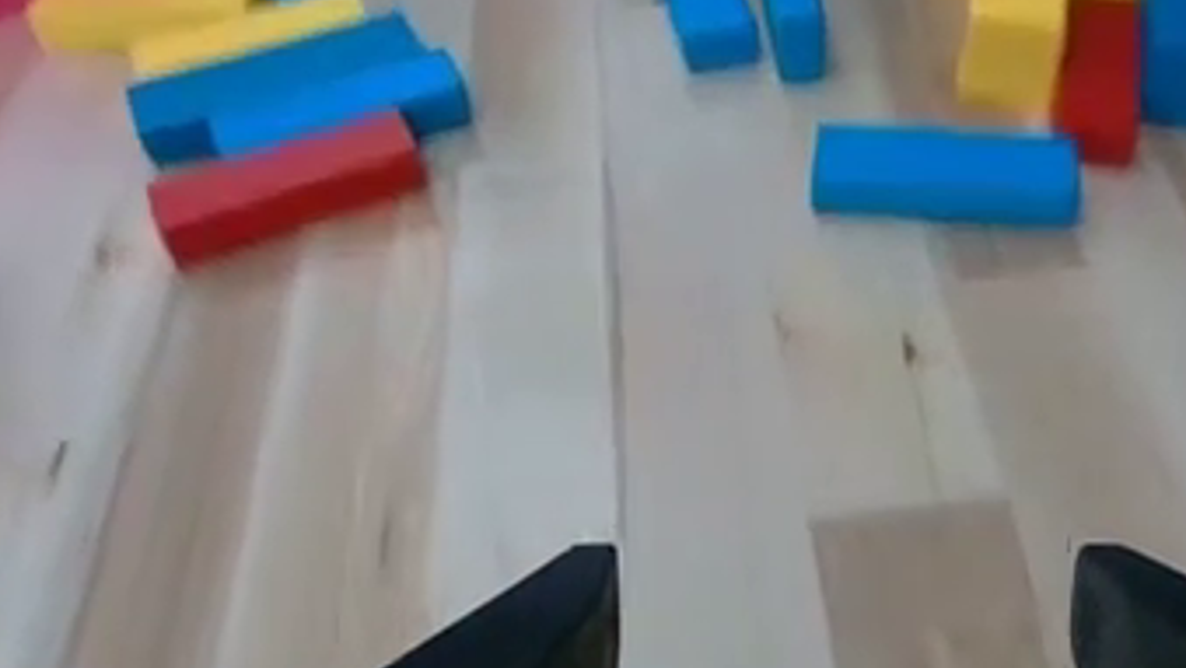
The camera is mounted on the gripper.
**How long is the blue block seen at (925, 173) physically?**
7.4 centimeters

